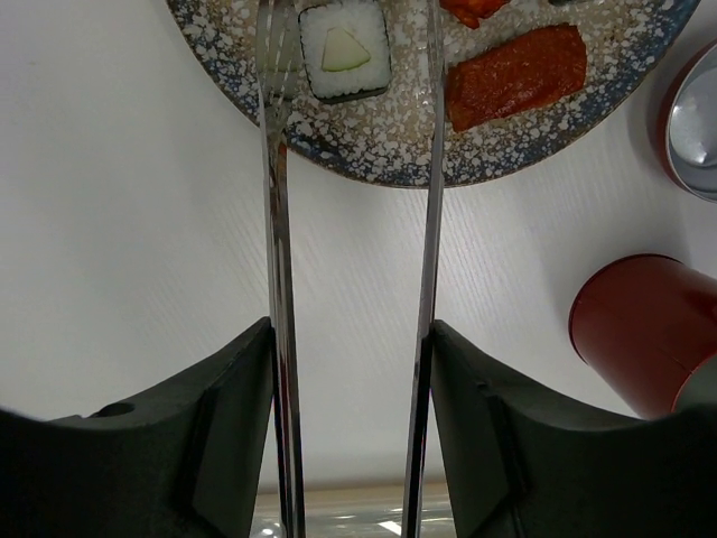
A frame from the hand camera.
The gap between the jaw tips and the sushi block @ 344,36 is about 5.5 in.
The left-right offset of the speckled plate @ 374,140 with respect to the end effector is 0.4 in right.
